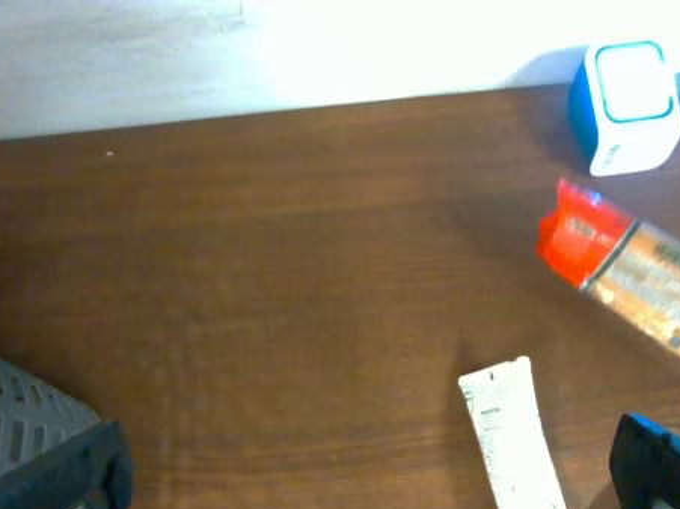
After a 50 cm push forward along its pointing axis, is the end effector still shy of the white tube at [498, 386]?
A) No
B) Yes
A) No

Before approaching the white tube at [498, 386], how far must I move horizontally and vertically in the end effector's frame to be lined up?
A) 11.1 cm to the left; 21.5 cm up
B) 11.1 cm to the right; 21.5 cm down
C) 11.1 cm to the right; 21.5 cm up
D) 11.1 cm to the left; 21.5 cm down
B) 11.1 cm to the right; 21.5 cm down

